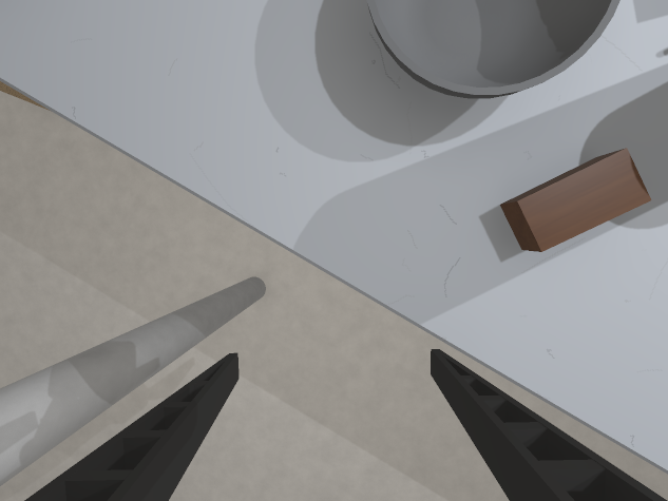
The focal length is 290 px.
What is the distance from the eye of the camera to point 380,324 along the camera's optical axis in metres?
1.10

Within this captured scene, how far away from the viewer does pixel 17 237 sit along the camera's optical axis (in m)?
1.17

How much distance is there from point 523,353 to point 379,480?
130.1 centimetres

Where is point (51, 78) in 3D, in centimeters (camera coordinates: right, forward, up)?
(-15.5, 16.0, 9.4)

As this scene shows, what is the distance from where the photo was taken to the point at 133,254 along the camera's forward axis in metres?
1.15

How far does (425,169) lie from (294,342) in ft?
3.52

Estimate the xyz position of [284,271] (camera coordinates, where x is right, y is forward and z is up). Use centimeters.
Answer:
(-18.8, 111.3, -8.1)

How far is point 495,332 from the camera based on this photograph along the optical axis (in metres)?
0.15

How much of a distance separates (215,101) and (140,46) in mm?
50

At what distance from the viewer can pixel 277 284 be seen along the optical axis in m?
1.12

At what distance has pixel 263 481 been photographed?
1171 mm

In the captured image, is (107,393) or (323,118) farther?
(107,393)

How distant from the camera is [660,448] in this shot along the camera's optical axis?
152mm

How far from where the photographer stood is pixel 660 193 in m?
0.14

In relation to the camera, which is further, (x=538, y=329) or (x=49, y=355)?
(x=49, y=355)

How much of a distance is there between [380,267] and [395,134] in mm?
69
